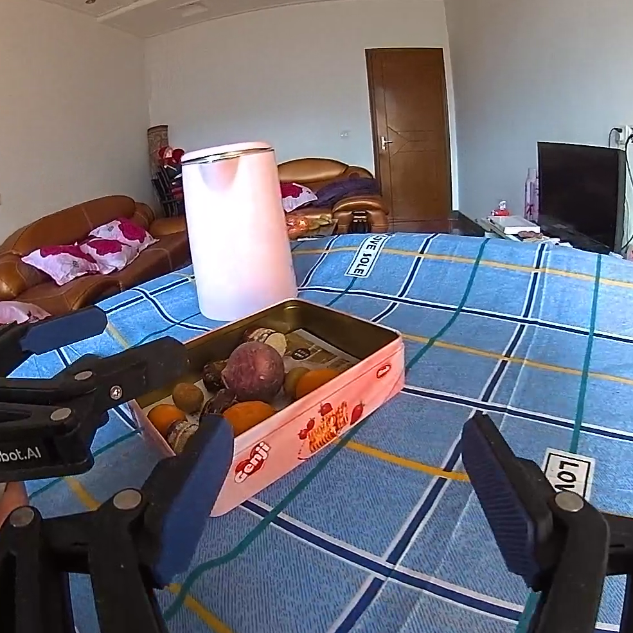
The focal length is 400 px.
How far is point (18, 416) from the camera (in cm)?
9.5
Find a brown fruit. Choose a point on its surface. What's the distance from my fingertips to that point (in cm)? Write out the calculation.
Where the fingertips would meet: at (348, 425), depth ≈ 12.9 cm
Brown fruit: at (310, 376), depth ≈ 29.5 cm
Forward = object depth - fingertip depth = 29.5 - 12.9 = 16.6 cm
Right of the fingertips ≈ -2.8 cm
Down from the fingertips ≈ 0.9 cm
Total distance = sqrt(forward^2 + right^2 + down^2) = sqrt(16.6^2 + (-2.8)^2 + 0.9^2) = 16.9 cm
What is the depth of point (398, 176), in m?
4.294
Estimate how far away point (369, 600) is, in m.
0.157
